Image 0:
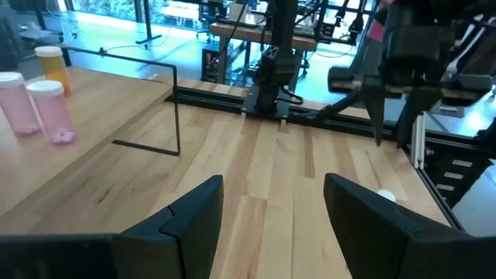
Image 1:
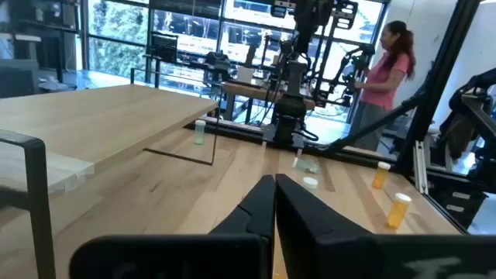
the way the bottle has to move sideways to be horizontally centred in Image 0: right.
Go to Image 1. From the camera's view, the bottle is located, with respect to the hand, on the right.
